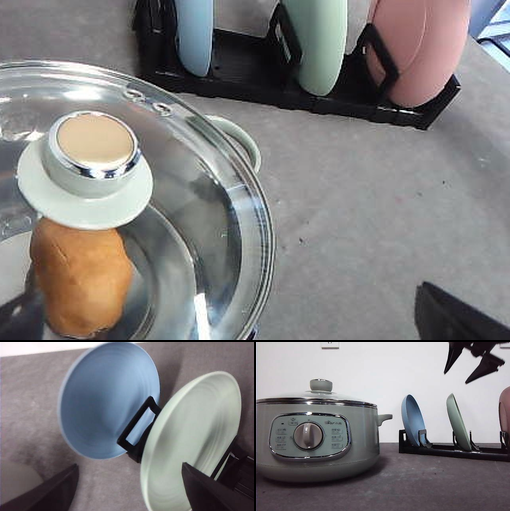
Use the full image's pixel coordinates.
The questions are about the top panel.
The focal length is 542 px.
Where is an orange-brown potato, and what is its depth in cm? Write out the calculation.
Position in the image: (78, 284)
Edges: (33, 273), (128, 288)
Apparent size = sqrt((128 - 33)^2 + (288 - 273)^2) = 96 px
True size: about 6.1 cm
Distance from the camera = focal length * true size / apparent size = 542 * 6.1 / 96 = 34.4 cm
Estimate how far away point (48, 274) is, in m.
0.34
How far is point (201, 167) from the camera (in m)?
0.40
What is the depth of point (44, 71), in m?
0.38
